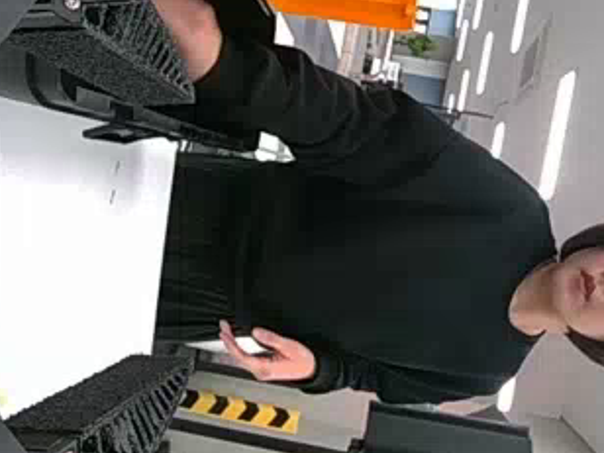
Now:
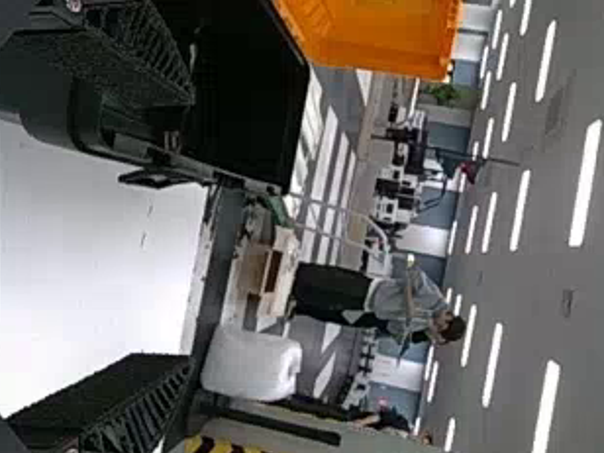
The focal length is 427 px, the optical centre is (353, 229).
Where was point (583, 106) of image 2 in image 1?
[558, 58]
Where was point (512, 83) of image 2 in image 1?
[489, 33]
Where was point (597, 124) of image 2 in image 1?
[571, 76]
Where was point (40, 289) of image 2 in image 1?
[11, 246]
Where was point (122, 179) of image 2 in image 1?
[86, 134]
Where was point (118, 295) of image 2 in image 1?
[92, 252]
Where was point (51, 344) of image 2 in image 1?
[28, 300]
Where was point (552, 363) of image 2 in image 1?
hidden
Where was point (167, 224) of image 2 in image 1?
[137, 181]
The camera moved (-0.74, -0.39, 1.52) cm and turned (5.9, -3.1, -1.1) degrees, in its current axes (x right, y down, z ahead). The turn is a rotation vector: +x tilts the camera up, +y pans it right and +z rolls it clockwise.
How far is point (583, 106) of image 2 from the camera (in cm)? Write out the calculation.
In image 1: (558, 58)
Lens distortion: small
With the camera's turn undone = (558, 58) rotated by (-5.9, 3.1, 1.1) degrees = (582, 107)
Shift in x = 582 - 583 = -1 px, too small to triangulate
Depth: about 483.0 cm
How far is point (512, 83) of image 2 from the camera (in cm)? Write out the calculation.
In image 1: (489, 33)
Lens distortion: small
With the camera's turn undone = (489, 33) rotated by (-5.9, 3.1, 1.1) degrees = (512, 84)
Shift in y = 84 - 83 = 1 px, too small to triangulate
Depth: about 898.6 cm
